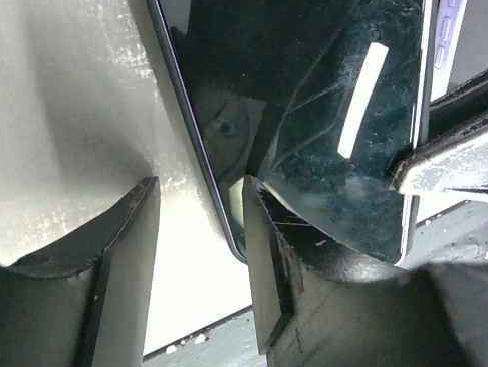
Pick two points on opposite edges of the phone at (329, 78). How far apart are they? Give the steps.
Physical size: about 7.7 cm
Endpoints: (171, 78), (426, 78)
Apparent size = 426 - 171 = 255 px
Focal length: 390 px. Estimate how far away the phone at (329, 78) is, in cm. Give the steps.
Depth = focal length * physical size / apparent size = 390 * 7.7 / 255 = 11.8 cm
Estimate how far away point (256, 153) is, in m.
0.138
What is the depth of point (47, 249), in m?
0.081
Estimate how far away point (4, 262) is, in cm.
13.5
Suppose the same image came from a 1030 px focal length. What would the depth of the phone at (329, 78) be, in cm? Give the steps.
Depth = focal length * physical size / apparent size = 1030 * 7.7 / 255 = 31.1 cm
